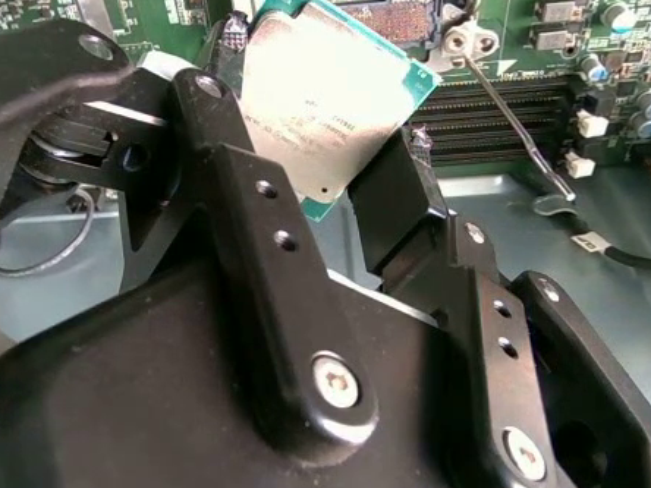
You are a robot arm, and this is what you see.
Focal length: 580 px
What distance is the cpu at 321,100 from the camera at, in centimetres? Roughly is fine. 14 cm.
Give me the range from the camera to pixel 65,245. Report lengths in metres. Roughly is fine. 0.25 m.
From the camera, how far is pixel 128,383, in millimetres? 62 mm.
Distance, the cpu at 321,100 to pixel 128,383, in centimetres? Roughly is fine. 10 cm.
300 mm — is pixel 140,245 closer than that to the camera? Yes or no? Yes.
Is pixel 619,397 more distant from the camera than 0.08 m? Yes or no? Yes.
